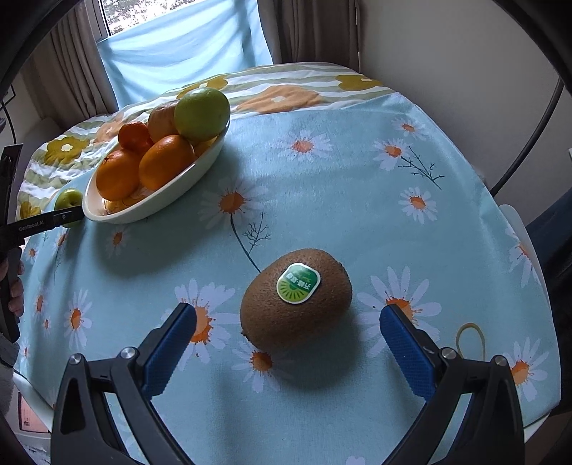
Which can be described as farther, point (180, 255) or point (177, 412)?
point (180, 255)

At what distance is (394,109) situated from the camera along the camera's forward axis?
25.7 centimetres

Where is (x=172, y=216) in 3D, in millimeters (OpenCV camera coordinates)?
(-105, -26, 182)

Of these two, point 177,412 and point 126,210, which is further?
point 126,210

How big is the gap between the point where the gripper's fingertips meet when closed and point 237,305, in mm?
34

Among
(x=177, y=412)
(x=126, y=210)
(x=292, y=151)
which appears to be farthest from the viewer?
(x=292, y=151)

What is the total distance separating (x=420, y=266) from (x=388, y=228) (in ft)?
0.13

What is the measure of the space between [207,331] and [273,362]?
0.05 metres

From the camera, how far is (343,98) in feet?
2.00

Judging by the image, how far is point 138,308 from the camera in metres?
0.14

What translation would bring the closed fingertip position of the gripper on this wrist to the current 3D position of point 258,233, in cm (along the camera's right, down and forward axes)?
(-2.2, -4.4, 3.5)

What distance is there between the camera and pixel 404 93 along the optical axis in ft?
2.38

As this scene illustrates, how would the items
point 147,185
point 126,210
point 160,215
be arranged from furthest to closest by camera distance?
point 160,215 > point 147,185 > point 126,210

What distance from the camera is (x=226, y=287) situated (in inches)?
5.71

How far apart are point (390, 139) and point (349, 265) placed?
0.17m

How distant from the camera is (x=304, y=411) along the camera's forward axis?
3.96 inches

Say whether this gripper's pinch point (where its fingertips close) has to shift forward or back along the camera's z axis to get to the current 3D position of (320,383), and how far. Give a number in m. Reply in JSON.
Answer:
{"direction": "back", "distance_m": 0.021}

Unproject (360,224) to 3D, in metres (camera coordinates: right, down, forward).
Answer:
(0.056, -0.015, 0.161)

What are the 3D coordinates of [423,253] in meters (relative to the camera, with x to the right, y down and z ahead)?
(0.104, 0.007, 0.143)

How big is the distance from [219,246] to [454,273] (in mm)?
183

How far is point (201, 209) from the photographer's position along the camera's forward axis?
183mm

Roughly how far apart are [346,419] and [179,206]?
0.21m

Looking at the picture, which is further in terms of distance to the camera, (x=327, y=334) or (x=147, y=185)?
(x=147, y=185)

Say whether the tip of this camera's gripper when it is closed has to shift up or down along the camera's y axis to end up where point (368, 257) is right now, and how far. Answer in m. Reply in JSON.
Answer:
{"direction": "up", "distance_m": 0.027}

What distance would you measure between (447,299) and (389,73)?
116.0 centimetres

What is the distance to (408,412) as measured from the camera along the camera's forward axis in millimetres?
90

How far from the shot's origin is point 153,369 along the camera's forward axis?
0.200 feet
